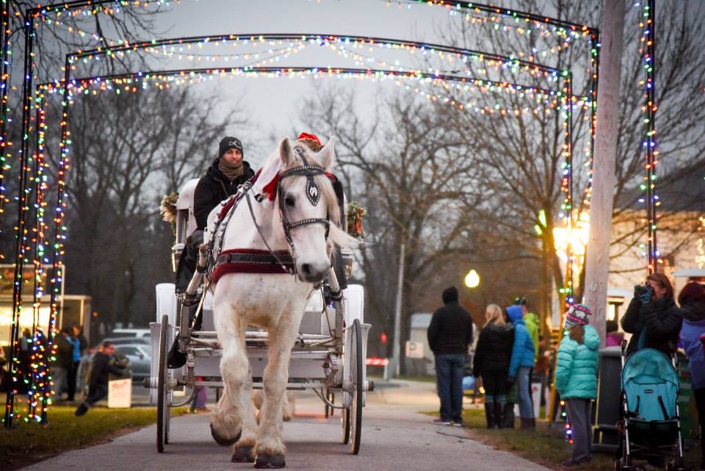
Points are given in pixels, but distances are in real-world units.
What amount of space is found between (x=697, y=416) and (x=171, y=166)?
4221 cm

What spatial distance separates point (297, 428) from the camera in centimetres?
1358

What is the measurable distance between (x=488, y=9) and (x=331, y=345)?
21.1ft

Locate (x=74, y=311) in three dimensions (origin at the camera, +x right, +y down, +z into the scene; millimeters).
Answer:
(-9470, 2602, 35750)

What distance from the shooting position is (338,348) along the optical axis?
32.6 feet

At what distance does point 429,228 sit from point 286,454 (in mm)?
30301

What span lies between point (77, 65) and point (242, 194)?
1080 centimetres

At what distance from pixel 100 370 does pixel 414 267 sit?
34.3 metres

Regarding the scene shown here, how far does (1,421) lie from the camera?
15055 millimetres

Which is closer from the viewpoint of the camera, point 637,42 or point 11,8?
point 11,8

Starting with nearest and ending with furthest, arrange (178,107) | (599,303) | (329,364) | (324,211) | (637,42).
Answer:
(324,211) → (329,364) → (599,303) → (637,42) → (178,107)

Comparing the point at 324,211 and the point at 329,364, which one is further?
the point at 329,364

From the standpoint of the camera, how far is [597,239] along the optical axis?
1403 cm

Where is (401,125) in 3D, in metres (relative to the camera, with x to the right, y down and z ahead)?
(1.61, -3.64, 34.66)

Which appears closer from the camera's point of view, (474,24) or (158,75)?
(158,75)

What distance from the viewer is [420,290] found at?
54656mm

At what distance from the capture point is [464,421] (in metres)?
18.3

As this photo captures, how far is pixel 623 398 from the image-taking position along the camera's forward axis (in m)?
9.85

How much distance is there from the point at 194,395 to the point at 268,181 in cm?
287

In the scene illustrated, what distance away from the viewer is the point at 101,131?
1953 inches

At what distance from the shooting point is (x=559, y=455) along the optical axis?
11797mm

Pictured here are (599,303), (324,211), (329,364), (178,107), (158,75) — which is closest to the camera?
(324,211)

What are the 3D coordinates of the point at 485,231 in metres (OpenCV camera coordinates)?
(3.59, -0.10, 28.42)
